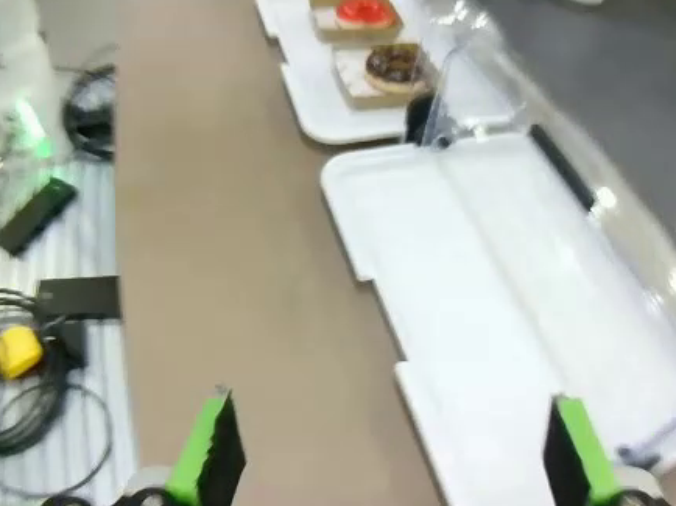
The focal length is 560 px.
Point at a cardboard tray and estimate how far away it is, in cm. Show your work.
Location: (321, 2)
Edges: (310, 17), (401, 17)
Apparent size = 401 - 310 = 91 px
Physical size ≈ 15.2 cm
Depth = focal length · physical size / apparent size = 560 · 15.2 / 91 = 93.5 cm
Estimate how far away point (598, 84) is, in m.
2.483
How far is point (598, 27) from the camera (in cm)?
292.9
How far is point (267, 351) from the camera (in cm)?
52.3
